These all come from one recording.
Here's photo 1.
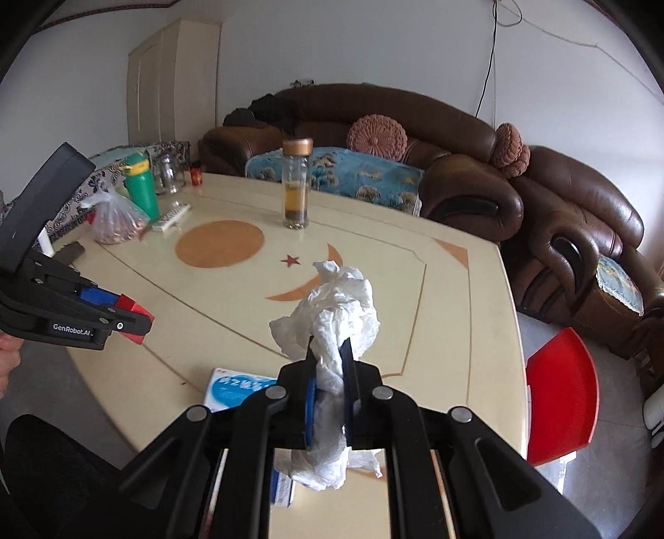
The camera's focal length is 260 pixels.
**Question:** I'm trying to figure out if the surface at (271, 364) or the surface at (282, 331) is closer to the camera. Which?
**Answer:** surface at (282, 331)

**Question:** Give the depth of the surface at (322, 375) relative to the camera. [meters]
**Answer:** 0.098

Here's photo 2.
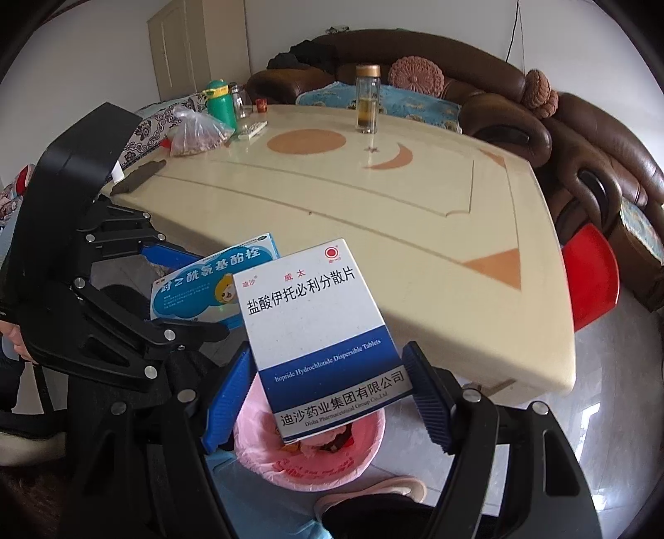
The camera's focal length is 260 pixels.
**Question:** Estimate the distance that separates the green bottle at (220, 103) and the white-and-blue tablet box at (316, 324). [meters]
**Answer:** 0.786

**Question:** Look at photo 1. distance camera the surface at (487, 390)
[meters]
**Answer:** 0.285

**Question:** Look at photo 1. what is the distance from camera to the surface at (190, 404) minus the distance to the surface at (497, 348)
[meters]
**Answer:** -0.100

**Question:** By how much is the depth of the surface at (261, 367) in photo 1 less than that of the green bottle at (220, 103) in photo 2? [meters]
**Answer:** 0.277

